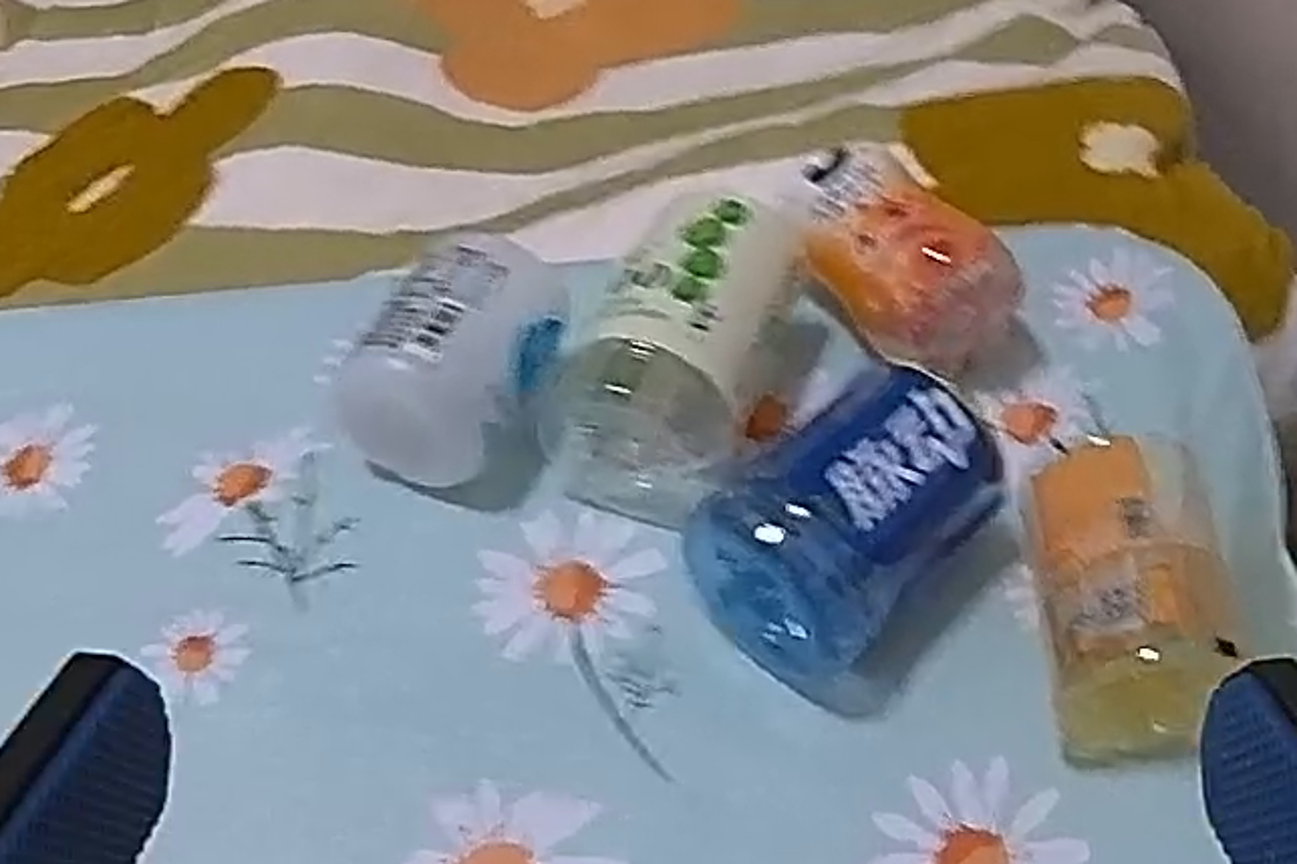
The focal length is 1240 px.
Query: If I tell you to grab whichever is farther left in the image, which do you take, the yellow bottle at x=1124, y=544 or the blue bottle at x=810, y=544?
(1) the blue bottle
(2) the yellow bottle
Result: 1
Query: Suppose something hits the yellow bottle at x=1124, y=544 on the side next to the blue bottle at x=810, y=544. Does the yellow bottle at x=1124, y=544 move left or right in the image?
(1) left
(2) right
Result: 2
